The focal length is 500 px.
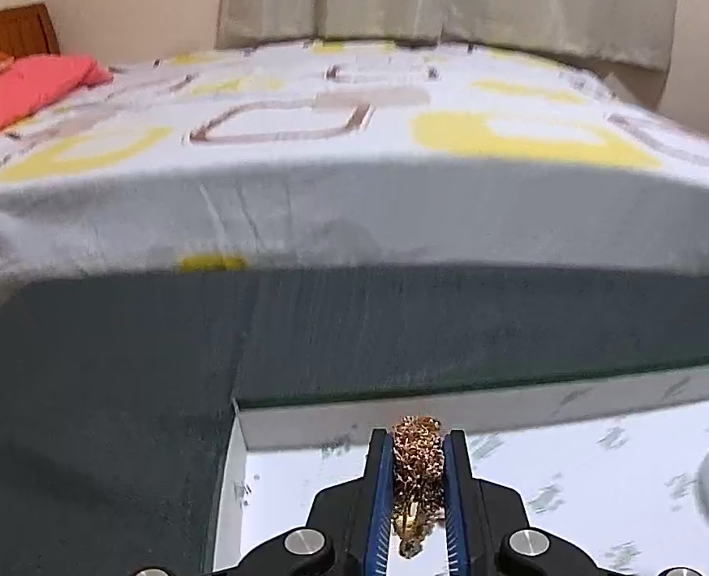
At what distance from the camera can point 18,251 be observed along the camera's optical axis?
48.5 cm

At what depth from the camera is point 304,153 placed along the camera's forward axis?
1.518 feet

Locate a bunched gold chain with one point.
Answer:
(416, 481)

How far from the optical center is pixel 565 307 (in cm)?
37.6

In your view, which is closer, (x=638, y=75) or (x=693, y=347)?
(x=693, y=347)

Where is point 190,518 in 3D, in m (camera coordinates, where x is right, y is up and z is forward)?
(-0.081, -0.106, 0.210)

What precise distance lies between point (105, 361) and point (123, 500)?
0.471ft

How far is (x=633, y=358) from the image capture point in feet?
1.037

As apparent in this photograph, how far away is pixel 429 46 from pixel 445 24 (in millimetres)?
104

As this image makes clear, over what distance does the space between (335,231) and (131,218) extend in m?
0.211

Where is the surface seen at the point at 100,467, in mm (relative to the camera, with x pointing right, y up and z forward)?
(-140, -92, 233)

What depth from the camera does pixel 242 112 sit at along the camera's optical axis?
68.6 cm

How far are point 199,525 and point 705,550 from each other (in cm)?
24.2

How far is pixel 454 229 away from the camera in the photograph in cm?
44.3

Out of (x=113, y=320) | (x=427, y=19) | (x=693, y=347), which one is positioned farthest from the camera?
(x=427, y=19)

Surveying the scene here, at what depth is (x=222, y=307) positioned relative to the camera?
1.303 feet

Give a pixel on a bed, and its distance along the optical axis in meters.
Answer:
[337, 156], 0.450 meters

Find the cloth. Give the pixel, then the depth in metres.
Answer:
(13, 449), 0.239 metres

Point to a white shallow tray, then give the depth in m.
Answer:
(305, 440), 0.244 m

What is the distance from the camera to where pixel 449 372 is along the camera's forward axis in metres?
0.317

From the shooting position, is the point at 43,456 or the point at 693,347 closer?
the point at 43,456
